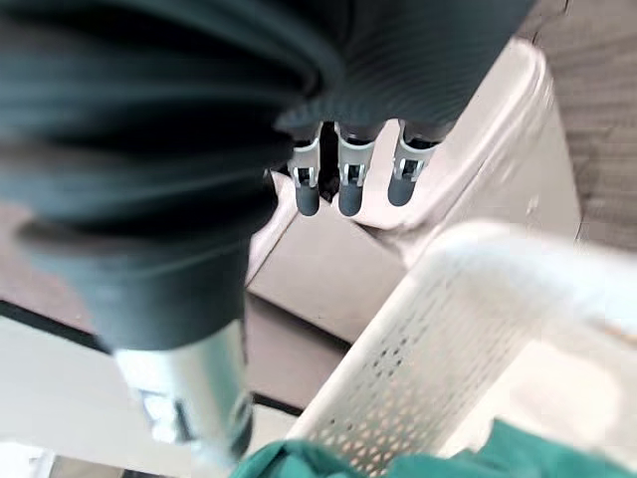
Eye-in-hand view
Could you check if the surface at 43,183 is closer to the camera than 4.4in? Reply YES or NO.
YES
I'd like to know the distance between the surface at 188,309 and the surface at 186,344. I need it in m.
0.009m
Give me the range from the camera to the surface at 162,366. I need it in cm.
6.7cm
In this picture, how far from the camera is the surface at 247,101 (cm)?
5.2cm
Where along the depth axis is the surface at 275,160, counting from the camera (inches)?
2.4in
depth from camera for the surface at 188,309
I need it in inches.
2.4in
